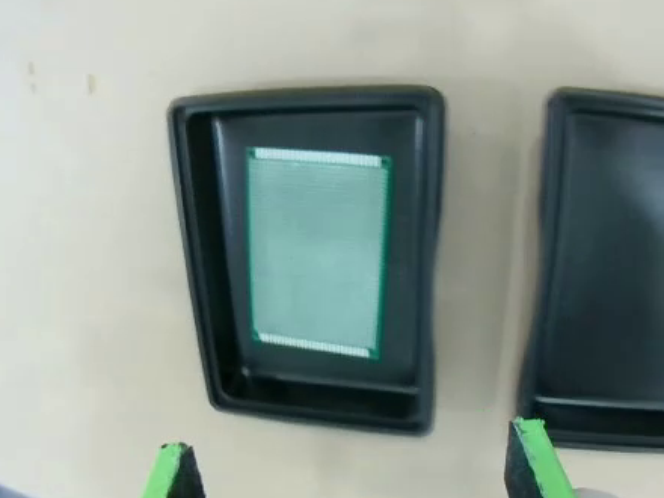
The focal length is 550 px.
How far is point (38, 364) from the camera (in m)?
0.391
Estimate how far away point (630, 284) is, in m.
0.271
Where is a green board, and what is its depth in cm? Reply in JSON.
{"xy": [316, 201], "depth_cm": 28.8}
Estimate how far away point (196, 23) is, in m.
0.258
